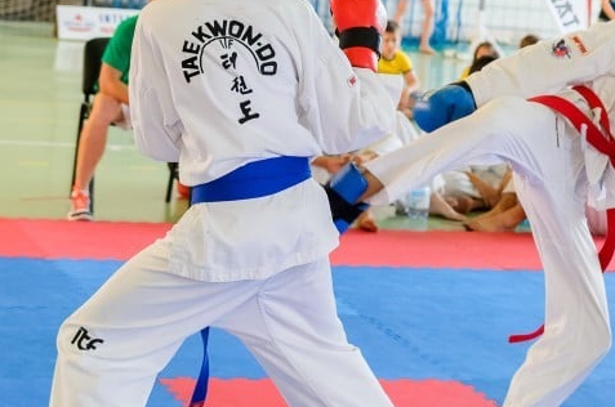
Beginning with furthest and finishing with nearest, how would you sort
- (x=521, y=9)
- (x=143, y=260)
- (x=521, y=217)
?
(x=521, y=9)
(x=521, y=217)
(x=143, y=260)

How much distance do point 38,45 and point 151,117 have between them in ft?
42.1

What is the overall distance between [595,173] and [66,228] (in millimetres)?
3945

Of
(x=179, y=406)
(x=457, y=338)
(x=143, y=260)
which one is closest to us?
(x=143, y=260)

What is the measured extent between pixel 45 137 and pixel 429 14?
852cm

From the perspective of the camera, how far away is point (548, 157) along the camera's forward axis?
13.5 ft

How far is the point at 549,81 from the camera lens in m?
4.06

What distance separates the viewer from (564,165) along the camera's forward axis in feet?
13.6

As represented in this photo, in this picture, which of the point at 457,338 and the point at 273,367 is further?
the point at 457,338

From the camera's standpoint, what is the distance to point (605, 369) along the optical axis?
567 centimetres

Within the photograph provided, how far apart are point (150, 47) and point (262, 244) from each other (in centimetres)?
55

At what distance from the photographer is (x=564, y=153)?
4151 millimetres

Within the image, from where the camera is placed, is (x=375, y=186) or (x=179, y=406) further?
(x=179, y=406)

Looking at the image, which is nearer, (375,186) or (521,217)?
(375,186)

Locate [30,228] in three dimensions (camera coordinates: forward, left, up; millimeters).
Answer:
(7455, 1404, -126)

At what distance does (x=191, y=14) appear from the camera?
3.44 m

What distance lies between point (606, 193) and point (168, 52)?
59.1 inches

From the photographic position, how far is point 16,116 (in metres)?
11.0

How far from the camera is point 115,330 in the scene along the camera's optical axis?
348 cm

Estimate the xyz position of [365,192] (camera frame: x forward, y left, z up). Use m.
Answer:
(3.64, -0.15, 0.03)

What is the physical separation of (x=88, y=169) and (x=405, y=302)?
7.09 ft

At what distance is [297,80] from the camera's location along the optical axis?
3481 millimetres

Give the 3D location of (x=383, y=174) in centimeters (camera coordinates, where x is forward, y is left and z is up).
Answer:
(370, -20, 7)
